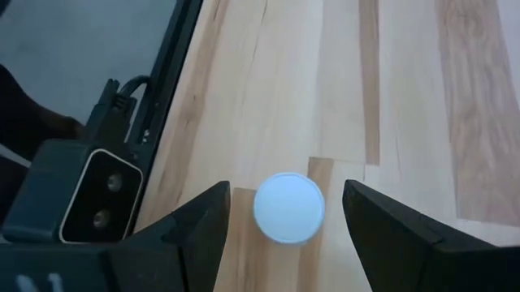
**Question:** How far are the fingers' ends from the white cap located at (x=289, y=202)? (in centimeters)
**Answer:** The fingertips are 1.4 centimeters from the white cap located at (x=289, y=202).

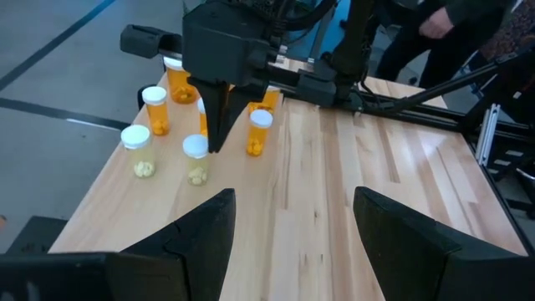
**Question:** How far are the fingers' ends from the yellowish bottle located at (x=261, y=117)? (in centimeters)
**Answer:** The fingertips are 21.9 centimeters from the yellowish bottle located at (x=261, y=117).

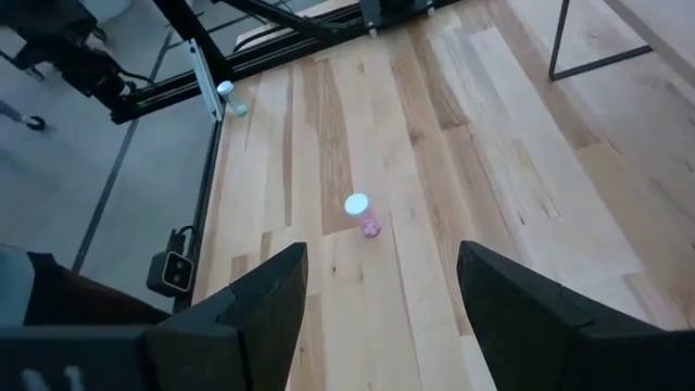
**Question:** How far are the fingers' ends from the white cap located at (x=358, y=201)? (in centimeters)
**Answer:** The fingertips are 27.2 centimeters from the white cap located at (x=358, y=201).

